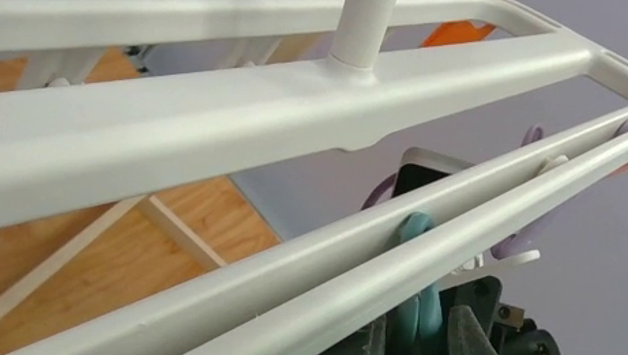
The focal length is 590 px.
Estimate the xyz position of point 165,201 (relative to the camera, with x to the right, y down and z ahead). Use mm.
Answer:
(-183, 33, 790)

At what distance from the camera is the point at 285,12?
0.21 metres

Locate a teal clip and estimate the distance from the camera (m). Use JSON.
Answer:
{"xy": [418, 312], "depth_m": 0.120}

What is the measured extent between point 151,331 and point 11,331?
537mm

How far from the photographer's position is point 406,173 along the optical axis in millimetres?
299

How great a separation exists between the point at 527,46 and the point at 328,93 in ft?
0.36

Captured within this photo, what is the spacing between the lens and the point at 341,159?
36.10 inches

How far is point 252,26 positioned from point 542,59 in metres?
0.10

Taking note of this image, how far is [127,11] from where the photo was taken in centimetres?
18.1

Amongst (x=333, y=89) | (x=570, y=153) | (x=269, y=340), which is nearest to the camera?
(x=269, y=340)

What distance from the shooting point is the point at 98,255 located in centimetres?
67.3

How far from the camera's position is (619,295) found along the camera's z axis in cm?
78.5

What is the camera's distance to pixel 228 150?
0.14 metres

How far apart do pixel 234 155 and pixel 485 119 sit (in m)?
0.71

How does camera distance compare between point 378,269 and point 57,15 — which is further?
point 57,15

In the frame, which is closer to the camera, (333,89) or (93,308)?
(333,89)

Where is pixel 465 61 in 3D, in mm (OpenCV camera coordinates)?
(49, -37, 188)

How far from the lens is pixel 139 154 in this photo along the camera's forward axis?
121 millimetres
